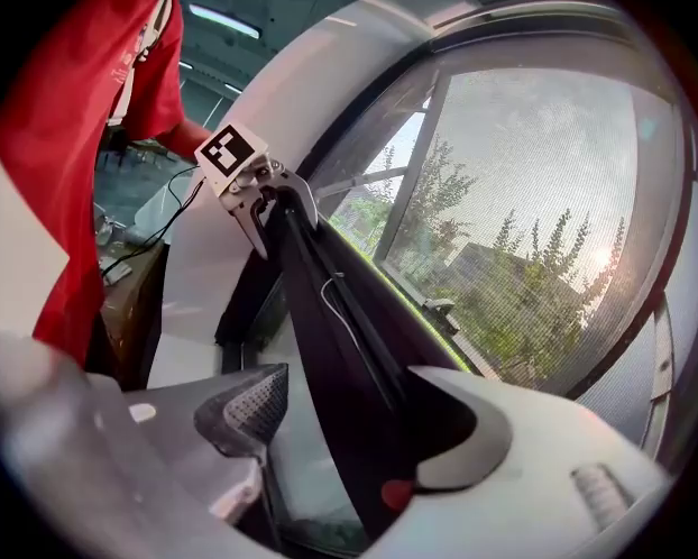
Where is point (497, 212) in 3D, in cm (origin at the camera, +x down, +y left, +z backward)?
(-15.5, -34.2, -31.0)

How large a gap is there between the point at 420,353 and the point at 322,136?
525 millimetres

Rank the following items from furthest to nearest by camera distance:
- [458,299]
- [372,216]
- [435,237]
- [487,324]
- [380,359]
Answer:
[372,216] → [435,237] → [458,299] → [487,324] → [380,359]

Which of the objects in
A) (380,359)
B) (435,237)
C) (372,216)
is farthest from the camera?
(372,216)

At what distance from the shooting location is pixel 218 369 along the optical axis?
0.57m

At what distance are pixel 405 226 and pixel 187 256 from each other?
0.72 meters

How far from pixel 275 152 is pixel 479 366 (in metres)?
0.71

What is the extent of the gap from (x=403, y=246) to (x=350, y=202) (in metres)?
0.23

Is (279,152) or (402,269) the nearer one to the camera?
(279,152)

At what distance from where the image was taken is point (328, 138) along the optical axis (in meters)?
0.38

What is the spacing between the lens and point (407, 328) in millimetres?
103

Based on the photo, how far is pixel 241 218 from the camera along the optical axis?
210 mm

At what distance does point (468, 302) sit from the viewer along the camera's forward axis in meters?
0.38

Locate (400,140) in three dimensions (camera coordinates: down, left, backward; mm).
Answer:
(-444, -165, -453)

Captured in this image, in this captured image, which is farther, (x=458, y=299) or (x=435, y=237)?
(x=435, y=237)

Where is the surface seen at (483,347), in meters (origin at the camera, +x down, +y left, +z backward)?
(0.160, -0.322, -0.334)

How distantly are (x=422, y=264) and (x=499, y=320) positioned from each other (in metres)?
0.27

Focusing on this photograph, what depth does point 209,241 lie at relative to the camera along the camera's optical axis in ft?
1.35

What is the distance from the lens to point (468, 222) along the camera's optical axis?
14.82 inches

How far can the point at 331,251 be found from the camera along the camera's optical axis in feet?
0.56

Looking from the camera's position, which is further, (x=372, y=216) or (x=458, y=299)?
(x=372, y=216)

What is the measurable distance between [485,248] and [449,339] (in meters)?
0.24

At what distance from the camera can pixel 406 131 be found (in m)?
0.44
